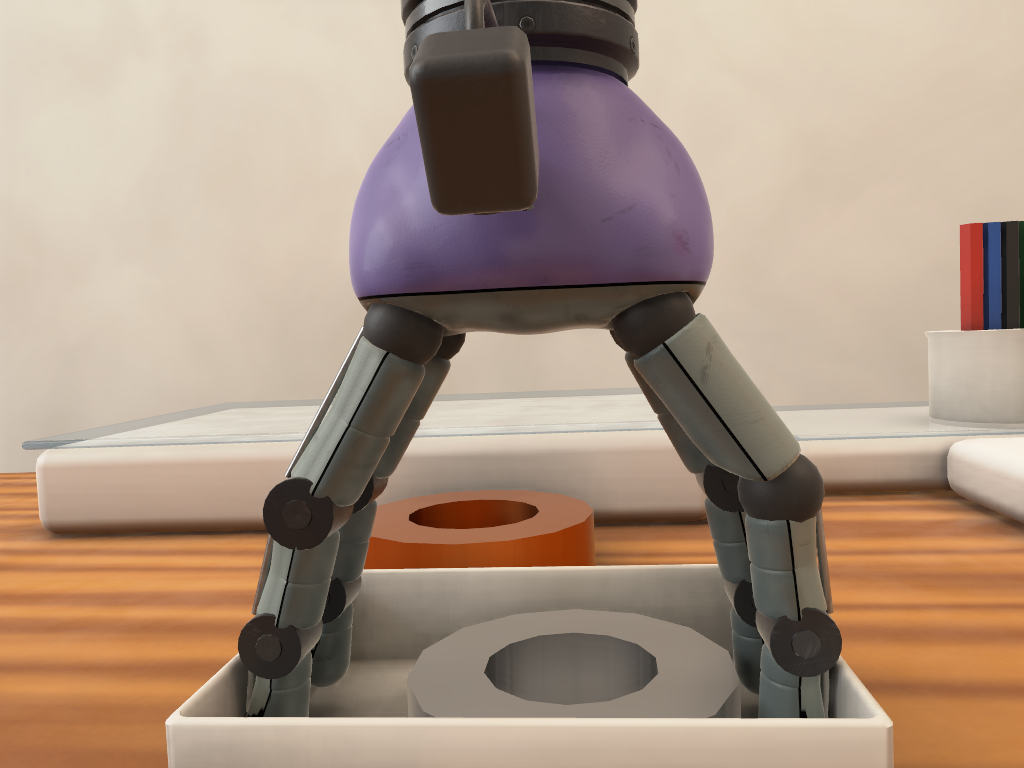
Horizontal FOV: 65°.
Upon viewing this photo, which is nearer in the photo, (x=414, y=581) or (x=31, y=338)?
(x=414, y=581)

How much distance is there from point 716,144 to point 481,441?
1.13 m

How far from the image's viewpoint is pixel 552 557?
34.6cm

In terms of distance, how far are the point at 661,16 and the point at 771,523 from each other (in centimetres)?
143.4

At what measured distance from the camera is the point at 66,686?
275 millimetres

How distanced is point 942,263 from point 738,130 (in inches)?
16.79

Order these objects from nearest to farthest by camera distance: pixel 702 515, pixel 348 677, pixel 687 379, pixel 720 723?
pixel 720 723
pixel 687 379
pixel 348 677
pixel 702 515

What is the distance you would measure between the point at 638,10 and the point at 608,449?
1.21 metres

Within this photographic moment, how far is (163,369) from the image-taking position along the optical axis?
1553 millimetres

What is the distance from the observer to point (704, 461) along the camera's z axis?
0.22 m

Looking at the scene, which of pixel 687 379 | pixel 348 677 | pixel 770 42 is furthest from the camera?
pixel 770 42

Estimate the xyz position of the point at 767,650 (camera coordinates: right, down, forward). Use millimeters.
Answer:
(61, 63, 190)

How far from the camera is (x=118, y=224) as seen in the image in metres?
1.54

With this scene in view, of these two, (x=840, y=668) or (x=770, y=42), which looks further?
(x=770, y=42)

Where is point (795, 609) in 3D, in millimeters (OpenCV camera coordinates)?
(64, 51, 182)

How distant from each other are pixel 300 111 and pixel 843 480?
4.213 feet

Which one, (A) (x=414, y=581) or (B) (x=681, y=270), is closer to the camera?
(B) (x=681, y=270)

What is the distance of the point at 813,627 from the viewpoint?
0.18 m

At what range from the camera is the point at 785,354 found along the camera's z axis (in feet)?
4.73

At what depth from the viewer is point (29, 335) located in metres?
1.57

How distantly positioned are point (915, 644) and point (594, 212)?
206 millimetres

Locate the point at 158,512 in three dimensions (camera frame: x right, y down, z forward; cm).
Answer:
(-21.6, 7.9, 49.0)

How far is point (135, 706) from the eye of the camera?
257 mm
